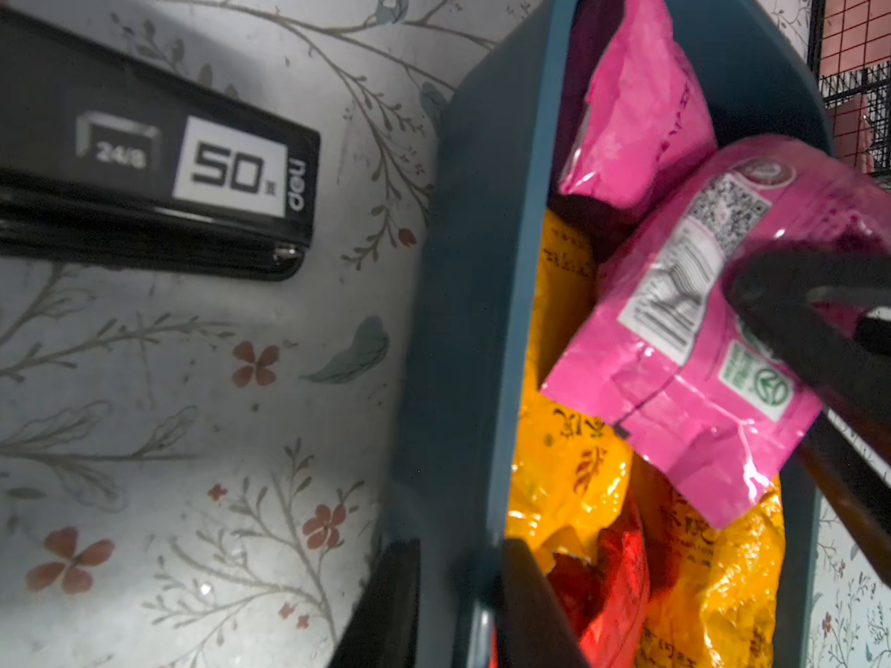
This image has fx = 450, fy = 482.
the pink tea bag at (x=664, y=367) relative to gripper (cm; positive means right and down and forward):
(5.1, -2.9, 2.7)
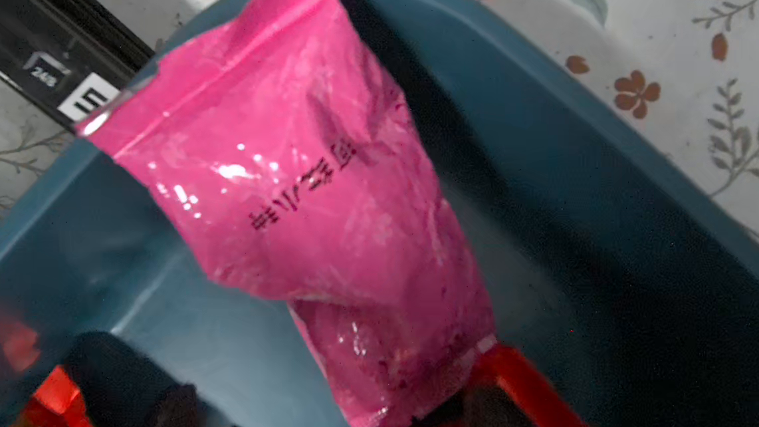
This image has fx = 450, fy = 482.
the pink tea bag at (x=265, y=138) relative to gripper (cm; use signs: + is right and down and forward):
(-1.5, -5.1, 1.7)
